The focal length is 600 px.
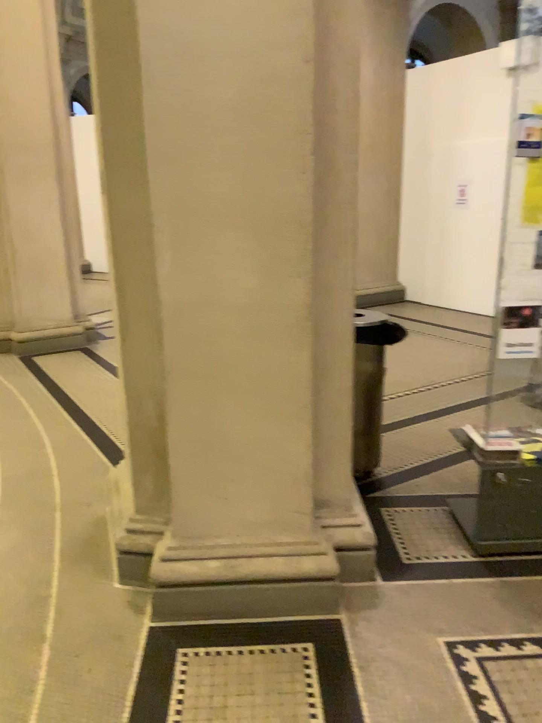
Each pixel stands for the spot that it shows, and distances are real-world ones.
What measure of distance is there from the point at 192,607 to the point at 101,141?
1.73m

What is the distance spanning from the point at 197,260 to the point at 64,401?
9.55 feet

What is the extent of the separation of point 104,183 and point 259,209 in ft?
2.08

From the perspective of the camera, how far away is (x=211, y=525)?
225 centimetres

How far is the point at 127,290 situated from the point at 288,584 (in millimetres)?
1250

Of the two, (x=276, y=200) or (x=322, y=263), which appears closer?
(x=276, y=200)

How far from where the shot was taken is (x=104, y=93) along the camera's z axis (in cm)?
206

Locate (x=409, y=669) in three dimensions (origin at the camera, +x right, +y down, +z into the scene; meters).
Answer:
(0.46, 1.05, 1.98)

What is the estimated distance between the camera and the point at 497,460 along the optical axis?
2533 mm

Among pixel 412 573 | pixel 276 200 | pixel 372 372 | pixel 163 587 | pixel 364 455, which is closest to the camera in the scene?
pixel 276 200

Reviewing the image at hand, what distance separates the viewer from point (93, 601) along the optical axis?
2338 mm

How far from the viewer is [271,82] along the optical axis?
1851 mm

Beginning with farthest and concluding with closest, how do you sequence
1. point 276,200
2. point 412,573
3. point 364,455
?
point 364,455 > point 412,573 > point 276,200

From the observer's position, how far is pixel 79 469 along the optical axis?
11.3 feet

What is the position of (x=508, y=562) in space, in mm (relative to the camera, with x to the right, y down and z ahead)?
(998, 872, 2504)

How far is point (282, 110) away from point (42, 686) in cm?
199

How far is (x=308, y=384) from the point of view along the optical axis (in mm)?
2121

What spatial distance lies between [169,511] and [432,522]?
1.31 metres

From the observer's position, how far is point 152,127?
6.20 feet

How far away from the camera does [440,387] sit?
15.8 feet

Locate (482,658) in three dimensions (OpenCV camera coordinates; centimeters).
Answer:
(72, 103, 203)

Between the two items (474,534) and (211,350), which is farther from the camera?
(474,534)

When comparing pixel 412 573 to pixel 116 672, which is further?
pixel 412 573
